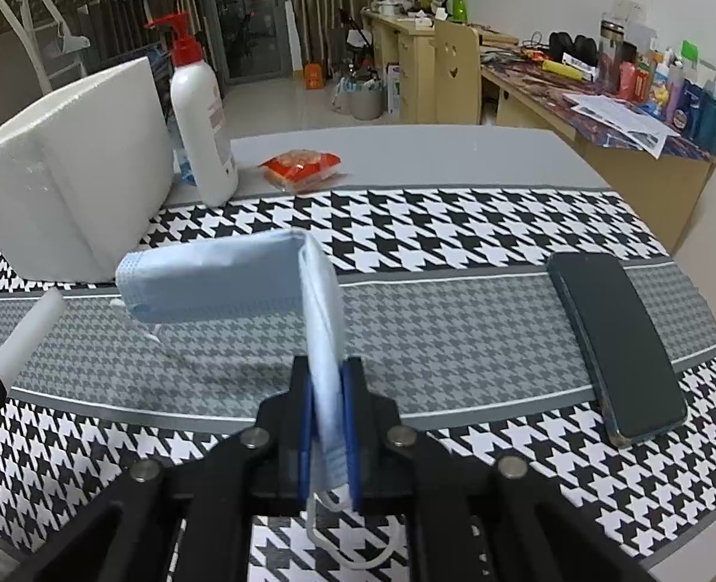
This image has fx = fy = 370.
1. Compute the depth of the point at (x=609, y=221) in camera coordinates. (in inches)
12.5
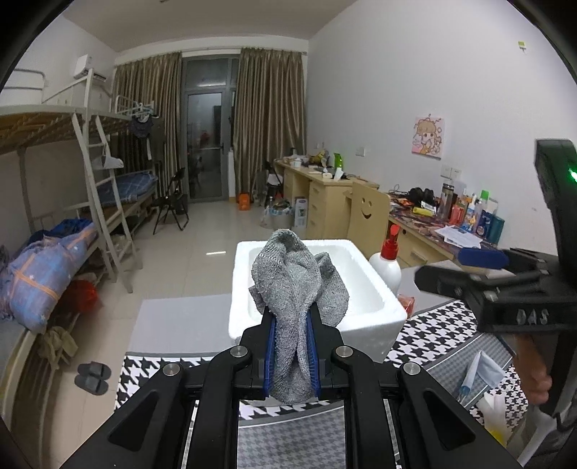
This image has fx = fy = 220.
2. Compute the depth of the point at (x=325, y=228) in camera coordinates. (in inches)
75.3
